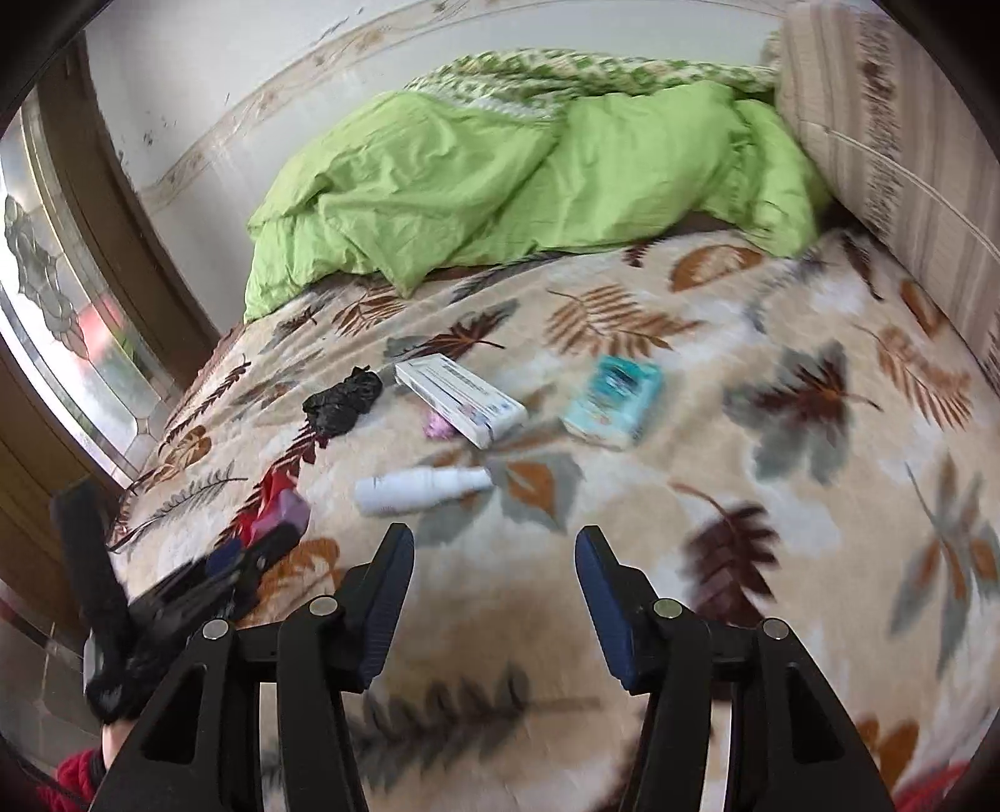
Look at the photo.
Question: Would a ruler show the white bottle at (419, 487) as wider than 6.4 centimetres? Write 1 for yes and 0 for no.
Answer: 0

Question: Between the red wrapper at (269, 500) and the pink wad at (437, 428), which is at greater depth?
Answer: The pink wad.

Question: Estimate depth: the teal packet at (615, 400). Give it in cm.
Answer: About 26.1 centimetres.

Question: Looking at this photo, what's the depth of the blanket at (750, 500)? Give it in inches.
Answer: About 7.7 inches.

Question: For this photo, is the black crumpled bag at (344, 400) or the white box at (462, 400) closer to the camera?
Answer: The white box.

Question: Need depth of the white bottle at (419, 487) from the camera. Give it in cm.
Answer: About 26.4 centimetres.

